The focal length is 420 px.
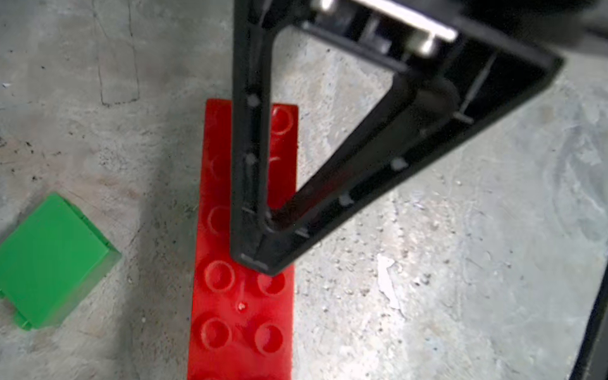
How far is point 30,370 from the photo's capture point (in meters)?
0.16

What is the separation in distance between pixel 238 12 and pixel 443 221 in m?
0.15

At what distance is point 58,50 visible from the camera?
0.19 meters

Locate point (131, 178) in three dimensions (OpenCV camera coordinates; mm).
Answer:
(-80, -5, 184)

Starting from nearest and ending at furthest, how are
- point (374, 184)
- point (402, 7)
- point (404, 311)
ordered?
point (402, 7), point (374, 184), point (404, 311)

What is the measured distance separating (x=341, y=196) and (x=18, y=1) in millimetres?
187

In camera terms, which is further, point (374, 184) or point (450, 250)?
point (450, 250)

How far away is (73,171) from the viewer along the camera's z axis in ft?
0.58

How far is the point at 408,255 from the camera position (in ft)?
0.69

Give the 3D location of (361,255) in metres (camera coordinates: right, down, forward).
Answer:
(0.023, 0.028, 0.204)

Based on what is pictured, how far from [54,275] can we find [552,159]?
22.6 cm

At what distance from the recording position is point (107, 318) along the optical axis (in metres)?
0.17

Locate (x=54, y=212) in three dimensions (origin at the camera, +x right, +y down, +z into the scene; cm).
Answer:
(-9.3, 0.8, 14.2)

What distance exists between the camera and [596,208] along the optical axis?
235 mm

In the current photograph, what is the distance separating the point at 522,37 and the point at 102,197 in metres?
0.16

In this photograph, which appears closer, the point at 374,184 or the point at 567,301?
the point at 374,184

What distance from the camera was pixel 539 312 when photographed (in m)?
0.22

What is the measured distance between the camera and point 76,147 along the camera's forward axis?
179 millimetres

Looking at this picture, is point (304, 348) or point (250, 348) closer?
point (250, 348)

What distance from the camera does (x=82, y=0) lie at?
0.634ft

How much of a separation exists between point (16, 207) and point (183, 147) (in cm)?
8.1

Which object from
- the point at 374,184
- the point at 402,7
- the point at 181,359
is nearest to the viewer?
the point at 402,7

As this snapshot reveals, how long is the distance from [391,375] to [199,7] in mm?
182
